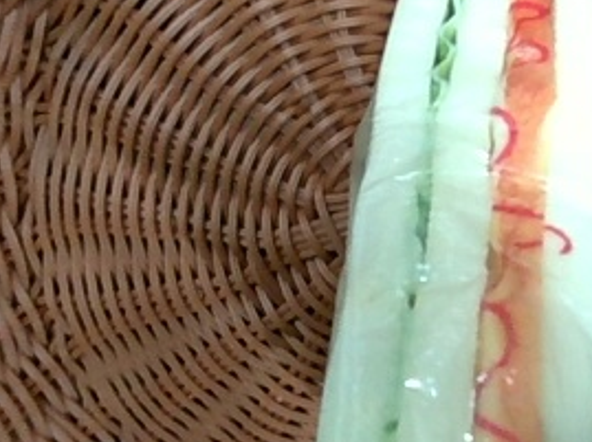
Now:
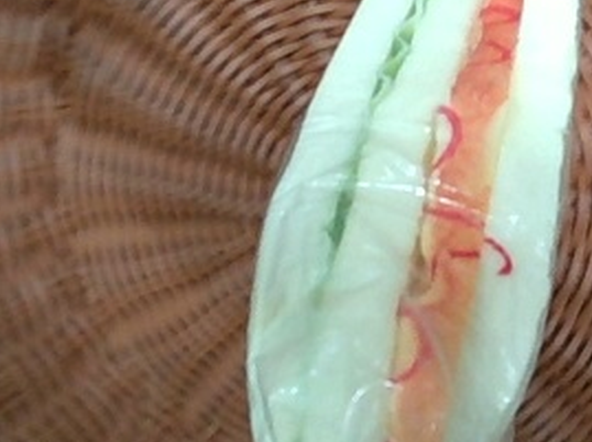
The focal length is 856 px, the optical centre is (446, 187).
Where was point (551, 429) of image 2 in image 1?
out of view
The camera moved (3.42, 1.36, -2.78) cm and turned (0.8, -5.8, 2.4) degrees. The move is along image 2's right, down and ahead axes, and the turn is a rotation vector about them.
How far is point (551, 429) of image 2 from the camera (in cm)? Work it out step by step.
Match in image 1: out of view, so can't triangulate
Depth by eye ≈ 27.8 cm
